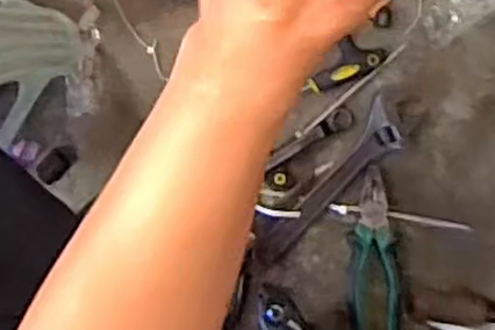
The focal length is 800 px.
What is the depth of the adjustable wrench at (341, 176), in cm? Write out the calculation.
Edge pixels: (395, 113), (264, 264)
Actual size parallel to the image plane ~ 21.1 cm
Size in pixels = sqrt((395 - 264)**2 + (264 - 113)**2) = 200 px
Depth = focal length * actual size / size in pixels = 800 * 21.1 / 200 = 84.4 cm
